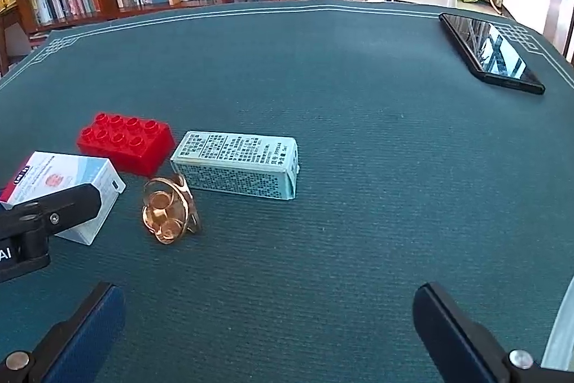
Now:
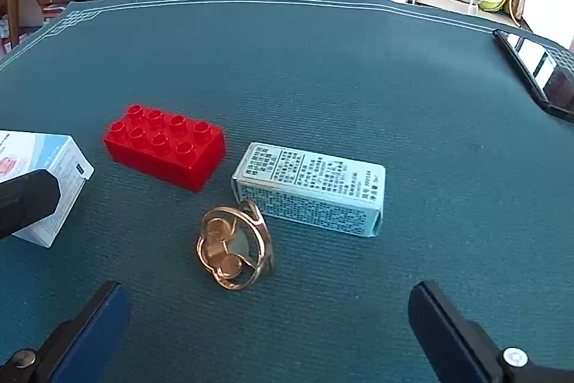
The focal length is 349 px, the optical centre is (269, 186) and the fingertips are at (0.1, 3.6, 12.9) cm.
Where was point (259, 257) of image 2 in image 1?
[186, 217]
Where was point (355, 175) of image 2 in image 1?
[267, 147]
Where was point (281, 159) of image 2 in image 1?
[208, 141]
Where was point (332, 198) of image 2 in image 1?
[247, 166]
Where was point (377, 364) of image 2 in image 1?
[291, 302]
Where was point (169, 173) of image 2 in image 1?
[126, 163]
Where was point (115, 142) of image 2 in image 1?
[86, 143]
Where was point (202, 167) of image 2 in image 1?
[152, 156]
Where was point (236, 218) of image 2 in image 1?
[168, 187]
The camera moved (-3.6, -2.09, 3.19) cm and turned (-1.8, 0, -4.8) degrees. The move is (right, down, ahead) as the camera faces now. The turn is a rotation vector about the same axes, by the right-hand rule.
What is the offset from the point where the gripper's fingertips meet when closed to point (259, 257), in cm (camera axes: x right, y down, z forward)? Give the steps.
Same point in image 1: (186, 217)
Lens distortion: small
Without the rotation = (186, 217) rotated by (1.8, 0, 4.8) degrees = (184, 199)
Disparity in x = 184 - 259 = -75 px
Pixels from centre = 184 - 269 = -85 px
Depth = (focal length * move right - pixels from centre * move ahead) / disparity = (349 * (-3.6) - (-85) * 3.19) / (-75) = (-1256.4 - (-271.15)) / (-75) = -985.25 / (-75) = 13.1 cm
Right of the camera = (x - centre x) * depth / focal length = (259 - 269) * 13.1 / 349 = -0.4 cm
Down from the camera = (y - centre y) * depth / focal length = (257 - 186) * 13.1 / 349 = 2.7 cm
From the fingertips = (right, down, depth) - fingertips = (-0.4, 2.7, 13.1) - (0.1, 3.6, 12.9) = (-0.5, -0.9, 0.2) cm
If I closed now, would that point be between the fingertips? maybe
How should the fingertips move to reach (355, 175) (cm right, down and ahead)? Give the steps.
Same point in image 1: (267, 147)
Lens distortion: small
Without the rotation = (267, 147) rotated by (1.8, 0, 4.8) degrees = (271, 136)
Disparity in x = 271 - 355 = -84 px
Pixels from centre = 271 - 269 = 2 px
Depth = (focal length * move right - pixels from centre * move ahead) / disparity = (349 * (-3.6) - 2 * 3.19) / (-84) = (-1256.4 - 6.38) / (-84) = -1262.78 / (-84) = 15.0 cm
Right of the camera = (x - centre x) * depth / focal length = (355 - 269) * 15.0 / 349 = 3.7 cm
Down from the camera = (y - centre y) * depth / focal length = (175 - 186) * 15.0 / 349 = -0.5 cm
From the fingertips = (right, down, depth) - fingertips = (3.7, -0.5, 15.0) - (0.1, 3.6, 12.9) = (3.6, -4.1, 2.1) cm
If I closed now, would that point be between the fingertips? no
